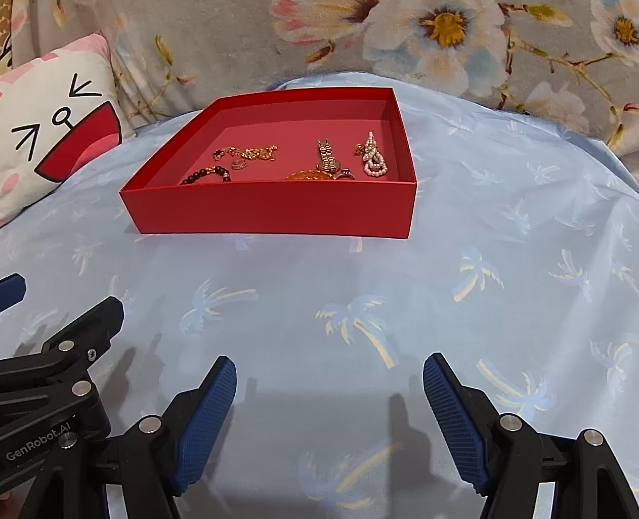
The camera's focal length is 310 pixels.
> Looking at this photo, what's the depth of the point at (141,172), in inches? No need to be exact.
It's 10 in away.
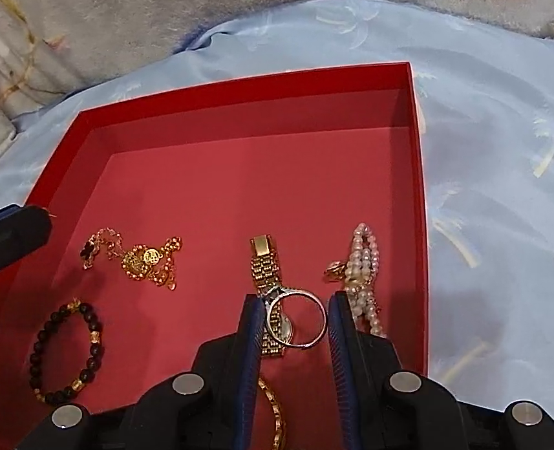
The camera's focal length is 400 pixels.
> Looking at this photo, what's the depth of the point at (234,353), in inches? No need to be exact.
It's 4 in away.
